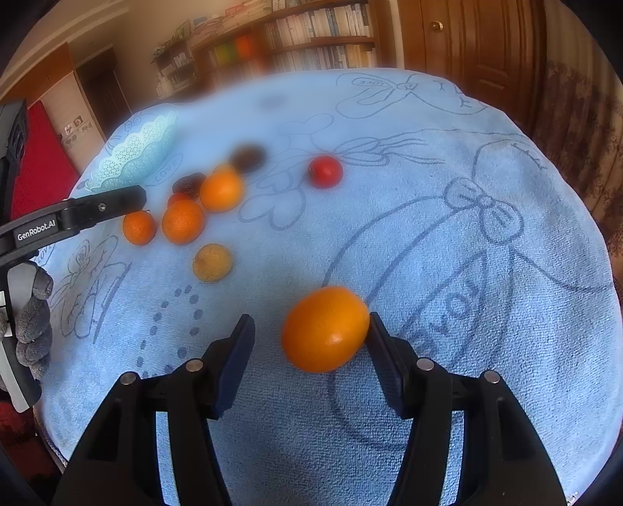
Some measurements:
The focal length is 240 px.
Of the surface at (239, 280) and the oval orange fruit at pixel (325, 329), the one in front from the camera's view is the oval orange fruit at pixel (325, 329).
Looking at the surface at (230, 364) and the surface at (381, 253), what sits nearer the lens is the surface at (230, 364).
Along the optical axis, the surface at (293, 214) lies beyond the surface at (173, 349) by 2 inches.
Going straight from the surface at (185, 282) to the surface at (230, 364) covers 4 inches.
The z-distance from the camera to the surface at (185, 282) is 6 inches.
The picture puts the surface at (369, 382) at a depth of 4 inches.
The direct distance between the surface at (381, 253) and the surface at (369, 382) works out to 3 inches.
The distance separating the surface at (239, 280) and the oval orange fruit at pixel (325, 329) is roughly 3 inches.
